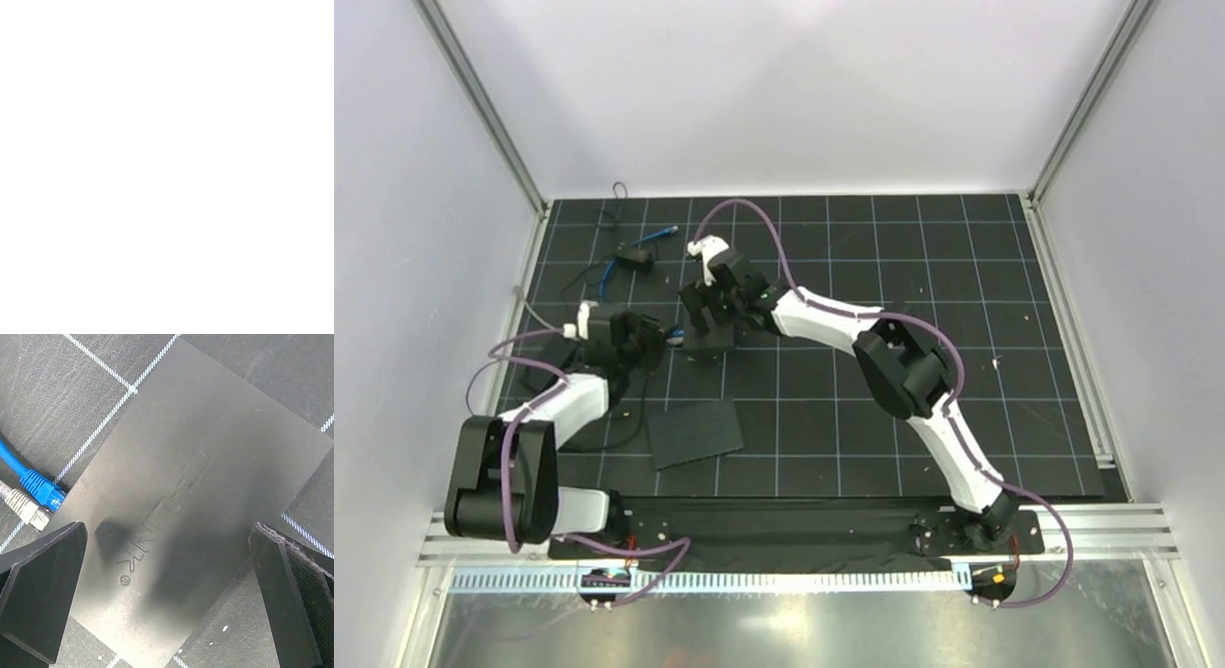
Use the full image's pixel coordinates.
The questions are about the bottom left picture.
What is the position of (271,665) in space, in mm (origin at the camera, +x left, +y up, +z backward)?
(-62, -97, -176)

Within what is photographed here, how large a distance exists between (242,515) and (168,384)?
0.257 feet

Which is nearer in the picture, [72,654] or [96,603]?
[96,603]

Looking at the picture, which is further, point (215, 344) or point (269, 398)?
point (215, 344)

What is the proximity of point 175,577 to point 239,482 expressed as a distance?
60 millimetres

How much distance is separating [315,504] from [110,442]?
12.1 centimetres

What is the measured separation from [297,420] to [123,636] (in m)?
0.14

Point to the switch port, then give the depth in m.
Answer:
(66, 495), 0.166 m

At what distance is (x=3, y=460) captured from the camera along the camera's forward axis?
0.652 ft

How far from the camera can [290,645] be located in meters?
0.10

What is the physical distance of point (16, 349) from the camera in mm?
197

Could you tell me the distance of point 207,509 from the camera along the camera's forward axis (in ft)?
0.51

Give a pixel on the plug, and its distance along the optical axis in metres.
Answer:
(43,489), 0.178 metres

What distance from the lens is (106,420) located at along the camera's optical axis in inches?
7.41

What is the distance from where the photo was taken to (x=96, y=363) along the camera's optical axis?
0.619 feet

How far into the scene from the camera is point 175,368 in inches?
6.18

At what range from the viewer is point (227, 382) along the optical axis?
0.500 feet

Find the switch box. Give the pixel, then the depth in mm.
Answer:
[195, 505], 155 mm

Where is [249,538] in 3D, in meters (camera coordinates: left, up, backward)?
(-0.042, -0.019, -0.152)
